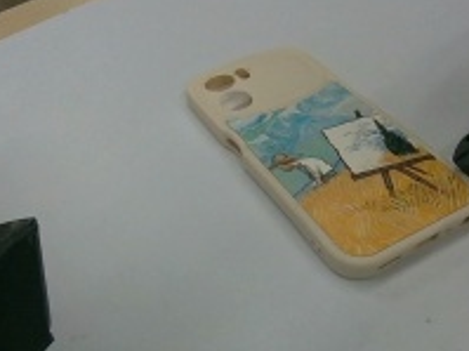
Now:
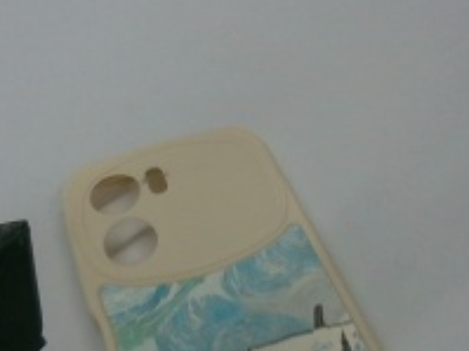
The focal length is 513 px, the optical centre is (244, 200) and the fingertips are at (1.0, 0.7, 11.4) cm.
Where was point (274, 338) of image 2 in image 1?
[335, 124]
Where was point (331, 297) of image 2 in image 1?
[362, 106]
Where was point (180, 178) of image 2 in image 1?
[256, 70]
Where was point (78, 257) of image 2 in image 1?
[207, 112]
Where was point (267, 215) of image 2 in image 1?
[314, 79]
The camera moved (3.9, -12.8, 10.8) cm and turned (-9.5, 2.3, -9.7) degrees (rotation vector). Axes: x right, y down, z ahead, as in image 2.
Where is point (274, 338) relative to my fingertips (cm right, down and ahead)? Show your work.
In image 1: (335, 124)
Lens distortion: small
Corrected for the turn = (335, 124) rotated by (9.5, -2.3, 9.7) degrees = (336, 51)
Parallax in y = 51 - 338 = -287 px
Pixels from centre = 51 - 200 = -149 px
Depth = (focal length * move down - pixels from centre * move ahead) / parallax = (513 * (-12.8) - (-149) * 10.8) / (-287) = (-6566.4 - (-1609.2)) / (-287) = -4957.2 / (-287) = 17.3 cm
Right of the camera = (x - centre x) * depth / focal length = (274 - 244) * 17.3 / 513 = 1.0 cm
Down from the camera = (y - centre y) * depth / focal length = (338 - 200) * 17.3 / 513 = 4.7 cm
From the fingertips = (right, down, depth) - fingertips = (1.0, 4.7, 17.3) - (1.0, 0.7, 11.4) = (0.0, 4.0, 5.9) cm
Between the fingers? no
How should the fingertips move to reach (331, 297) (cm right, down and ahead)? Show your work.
In image 1: (362, 106)
Lens distortion: small
Corrected for the turn = (362, 106) rotated by (9.5, -2.3, 9.7) degrees = (367, 37)
Parallax in y = 37 - 297 = -260 px
Pixels from centre = 37 - 200 = -163 px
Depth = (focal length * move down - pixels from centre * move ahead) / parallax = (513 * (-12.8) - (-163) * 10.8) / (-260) = (-6566.4 - (-1760.4)) / (-260) = -4806 / (-260) = 18.5 cm
Right of the camera = (x - centre x) * depth / focal length = (331 - 244) * 18.5 / 513 = 3.1 cm
Down from the camera = (y - centre y) * depth / focal length = (297 - 200) * 18.5 / 513 = 3.5 cm
From the fingertips = (right, down, depth) - fingertips = (3.1, 3.5, 18.5) - (1.0, 0.7, 11.4) = (2.1, 2.8, 7.1) cm
Between the fingers? no
